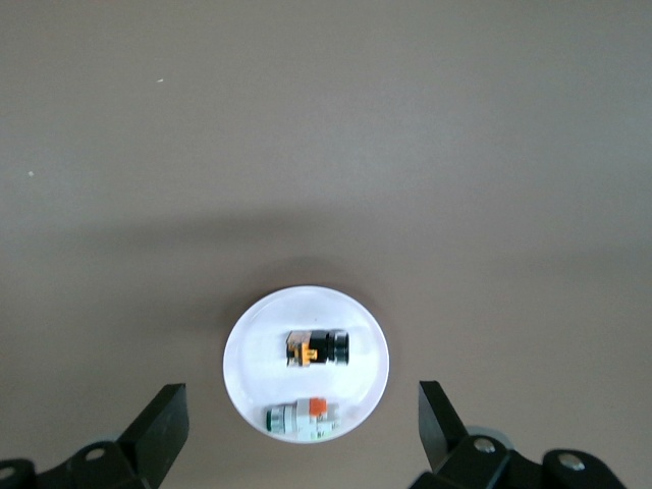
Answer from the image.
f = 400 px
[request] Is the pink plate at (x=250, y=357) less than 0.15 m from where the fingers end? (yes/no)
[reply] no
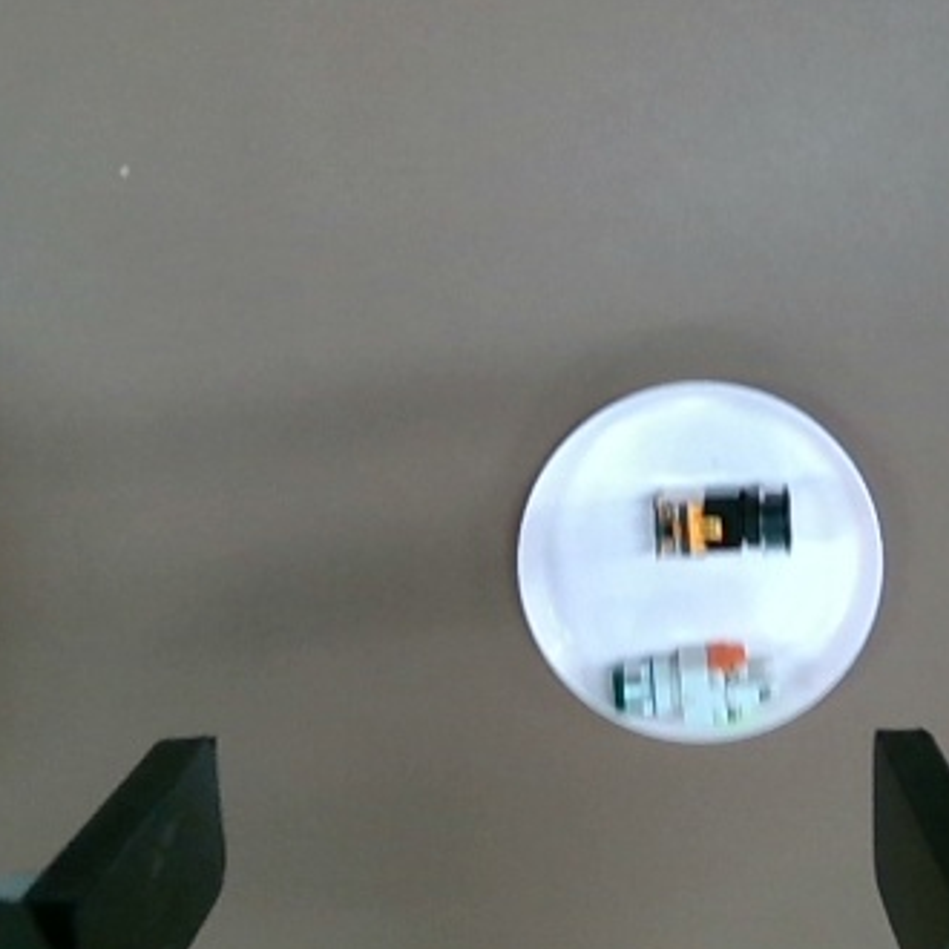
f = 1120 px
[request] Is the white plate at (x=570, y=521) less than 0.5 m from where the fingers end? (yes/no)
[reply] yes
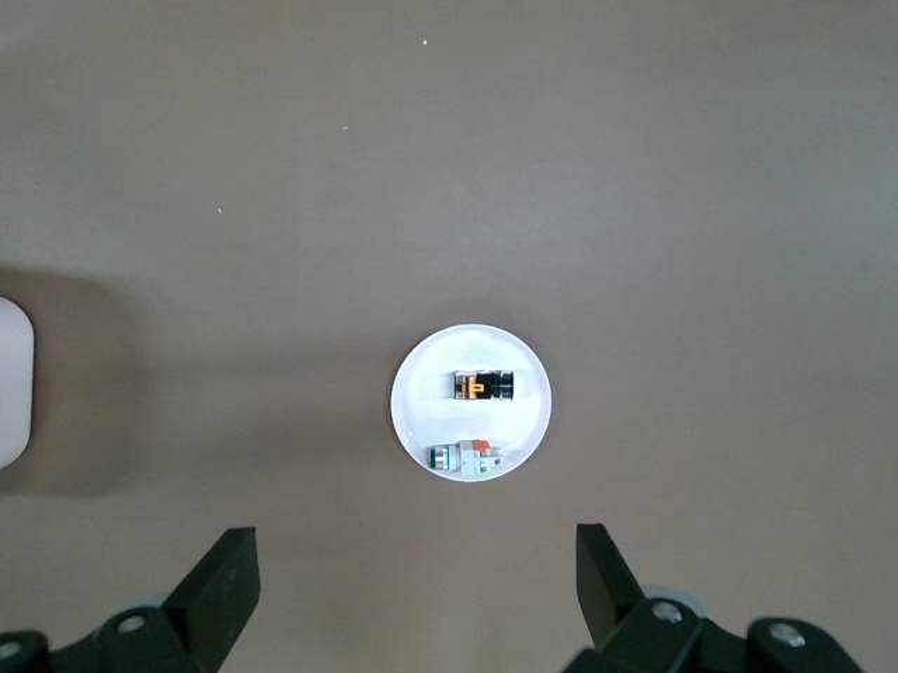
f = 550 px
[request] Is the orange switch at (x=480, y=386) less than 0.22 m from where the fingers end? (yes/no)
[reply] no
